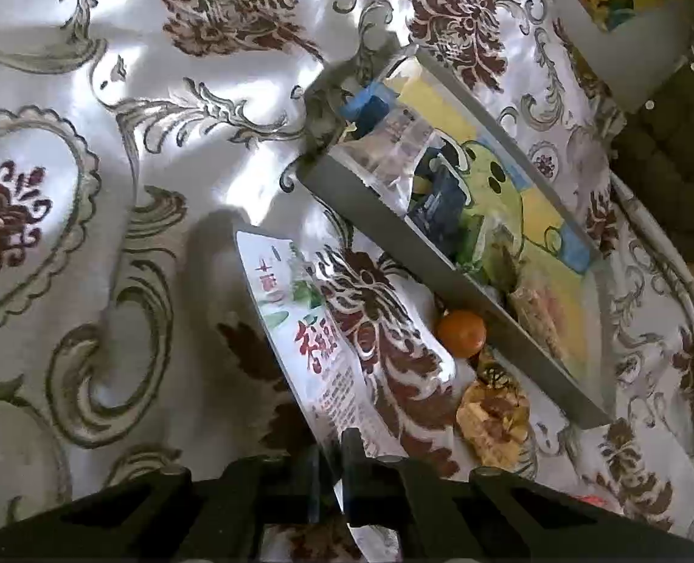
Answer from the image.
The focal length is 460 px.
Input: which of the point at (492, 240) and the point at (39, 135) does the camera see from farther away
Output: the point at (492, 240)
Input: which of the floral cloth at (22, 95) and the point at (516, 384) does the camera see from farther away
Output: the point at (516, 384)
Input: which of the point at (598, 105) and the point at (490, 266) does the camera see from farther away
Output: the point at (598, 105)
